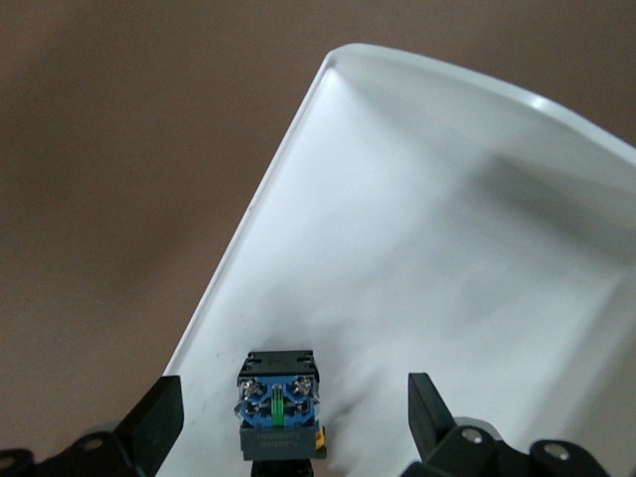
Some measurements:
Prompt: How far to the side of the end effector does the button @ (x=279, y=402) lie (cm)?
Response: left 0.8

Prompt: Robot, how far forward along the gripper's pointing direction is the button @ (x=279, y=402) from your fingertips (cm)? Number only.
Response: 0.9

